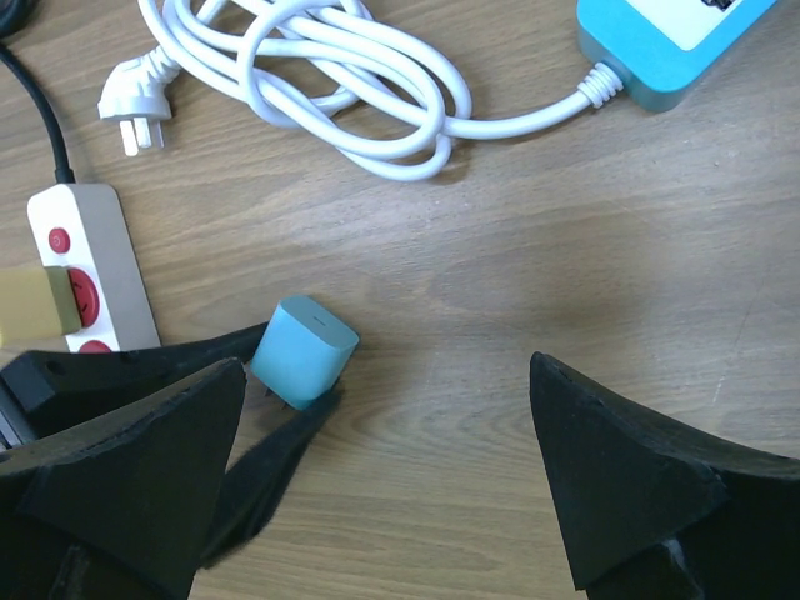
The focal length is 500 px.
(1) With respect to the gripper, is the teal strip @ (663, 44) located on the left or on the right? Answer in a sentence.
Solution: I'm going with right.
(2) From the wrist camera, does the white power strip @ (91, 258) show up left or right of the gripper? Tell me briefly.
Solution: Going by the photo, left.
(3) Would the gripper still be short of the white power strip @ (91, 258) after advancing 20 centimetres in the direction it points?
Solution: No.
(4) How far ahead along the tool axis is the yellow plug from the TCP? Tell me briefly.
Solution: Something like 9 centimetres.
